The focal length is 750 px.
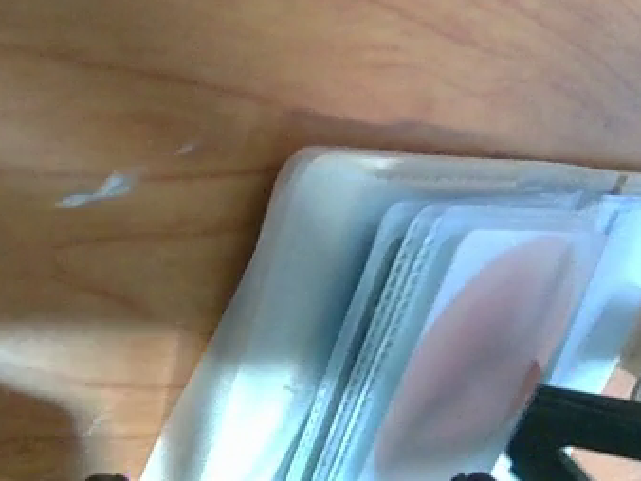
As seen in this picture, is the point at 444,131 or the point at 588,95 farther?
the point at 588,95

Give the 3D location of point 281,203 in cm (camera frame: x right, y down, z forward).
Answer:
(-0.5, -0.5, 9.5)

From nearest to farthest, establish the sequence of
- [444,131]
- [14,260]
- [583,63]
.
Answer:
[14,260] → [444,131] → [583,63]

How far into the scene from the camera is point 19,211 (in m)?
0.072

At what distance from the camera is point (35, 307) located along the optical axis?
78 millimetres

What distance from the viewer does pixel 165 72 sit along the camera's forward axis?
7.8cm

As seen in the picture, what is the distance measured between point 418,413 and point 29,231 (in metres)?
0.078

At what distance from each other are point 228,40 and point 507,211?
0.057 meters

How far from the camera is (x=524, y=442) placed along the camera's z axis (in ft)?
0.537

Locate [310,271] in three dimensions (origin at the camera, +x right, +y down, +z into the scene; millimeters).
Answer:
(-1, 4, 99)

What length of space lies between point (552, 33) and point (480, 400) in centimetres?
6.8

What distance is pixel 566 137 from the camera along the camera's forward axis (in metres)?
0.150

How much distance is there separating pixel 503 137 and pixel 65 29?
0.085 meters

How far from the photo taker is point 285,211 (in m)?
0.095

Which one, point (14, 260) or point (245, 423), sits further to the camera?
point (245, 423)

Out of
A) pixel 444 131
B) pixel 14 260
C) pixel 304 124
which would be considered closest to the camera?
pixel 14 260

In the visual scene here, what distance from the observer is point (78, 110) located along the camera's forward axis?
0.238ft

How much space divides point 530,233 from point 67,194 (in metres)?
0.080

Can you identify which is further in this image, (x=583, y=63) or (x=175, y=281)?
(x=583, y=63)

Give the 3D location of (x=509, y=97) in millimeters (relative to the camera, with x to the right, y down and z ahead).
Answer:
(32, -24, 128)

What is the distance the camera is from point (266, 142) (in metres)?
0.093

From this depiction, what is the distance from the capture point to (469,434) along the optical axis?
148 millimetres

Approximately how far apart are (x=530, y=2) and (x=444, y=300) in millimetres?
50
